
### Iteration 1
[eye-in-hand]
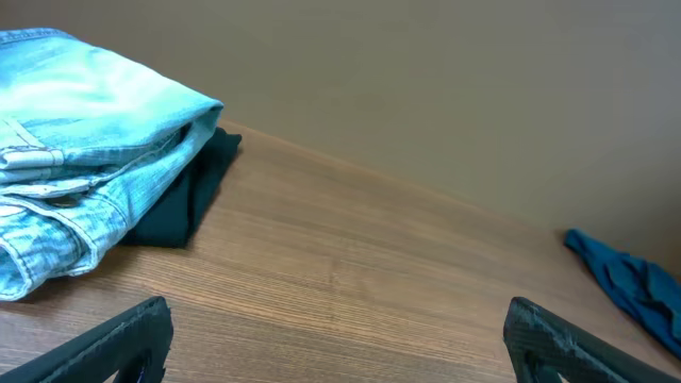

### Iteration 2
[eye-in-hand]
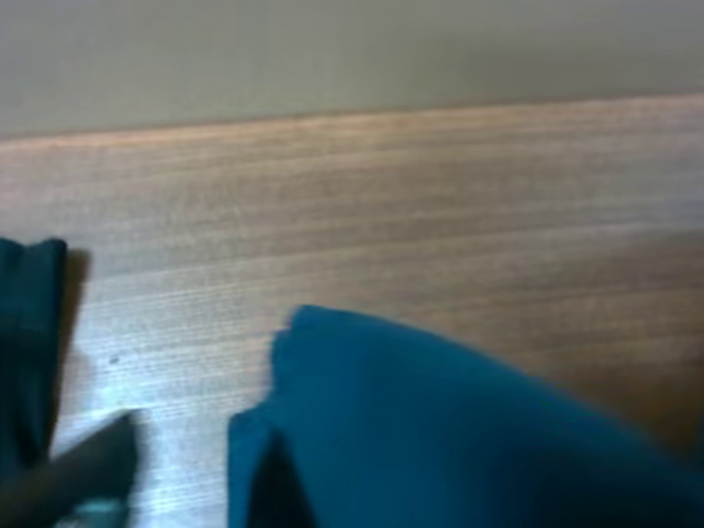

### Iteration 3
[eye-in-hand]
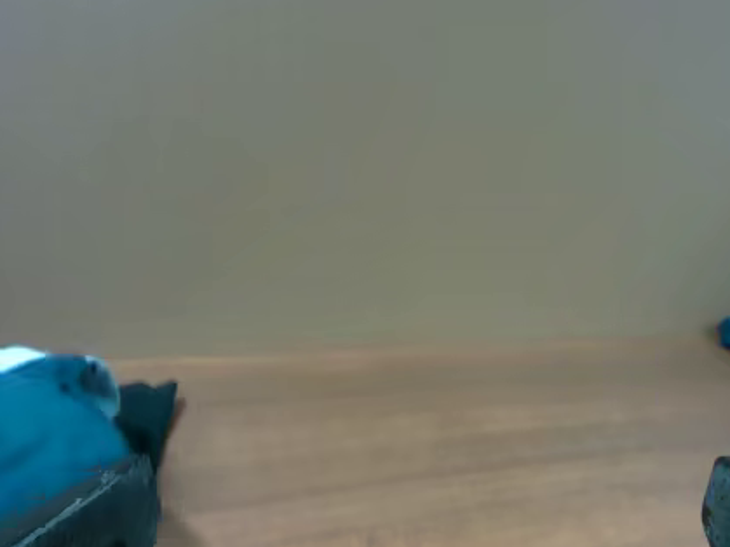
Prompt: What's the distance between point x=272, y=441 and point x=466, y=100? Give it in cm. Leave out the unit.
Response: 37.6

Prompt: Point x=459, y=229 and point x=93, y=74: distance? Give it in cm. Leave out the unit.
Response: 37.4

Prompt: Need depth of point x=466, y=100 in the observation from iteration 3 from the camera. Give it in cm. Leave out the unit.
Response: 57.0

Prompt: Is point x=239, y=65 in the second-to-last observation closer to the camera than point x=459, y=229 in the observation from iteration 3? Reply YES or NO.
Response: YES.

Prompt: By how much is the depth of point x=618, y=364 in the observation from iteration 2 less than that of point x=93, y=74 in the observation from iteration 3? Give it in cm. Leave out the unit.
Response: 26.7

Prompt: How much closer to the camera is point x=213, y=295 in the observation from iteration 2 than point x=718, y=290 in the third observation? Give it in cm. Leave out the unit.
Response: 44.4

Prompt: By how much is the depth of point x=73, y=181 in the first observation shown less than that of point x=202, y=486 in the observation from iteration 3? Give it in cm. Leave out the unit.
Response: 18.3

